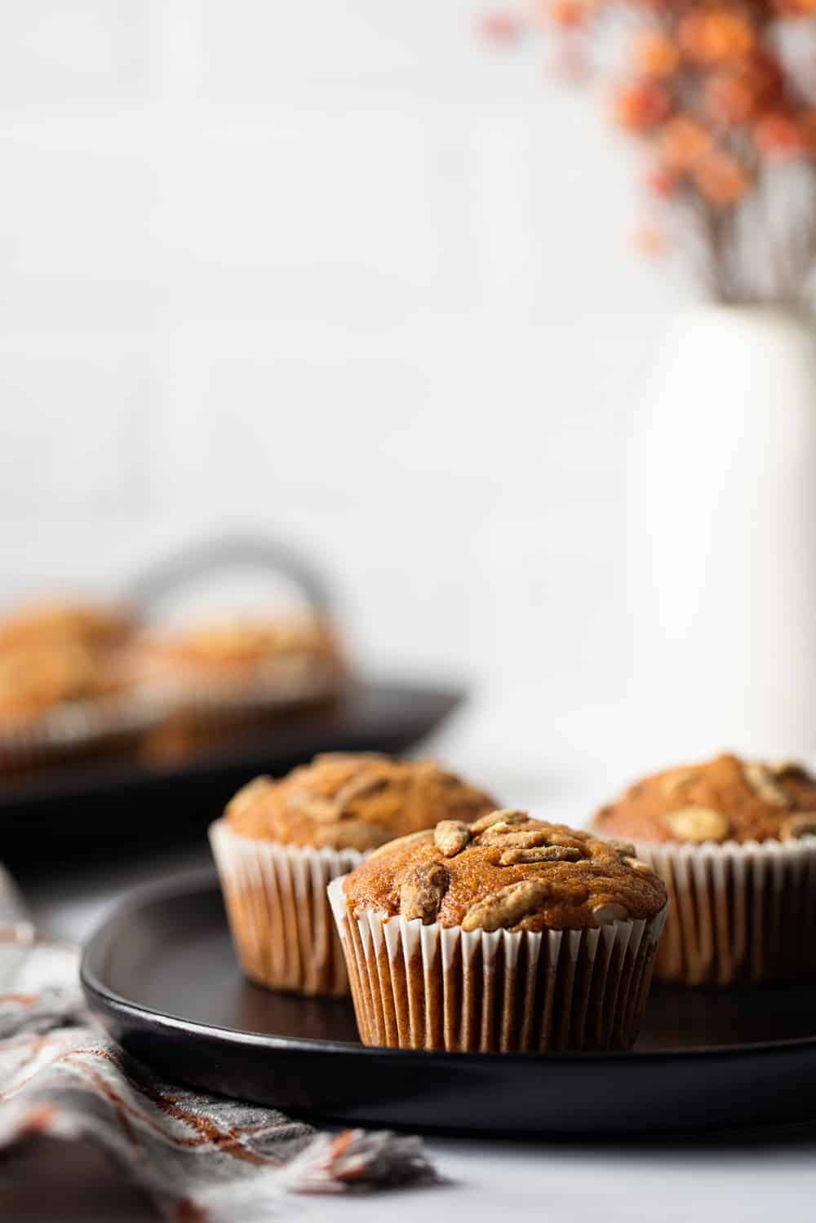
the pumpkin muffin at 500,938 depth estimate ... 538 mm
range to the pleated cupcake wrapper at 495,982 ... 543 mm
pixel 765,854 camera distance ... 620 mm
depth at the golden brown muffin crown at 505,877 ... 542 mm
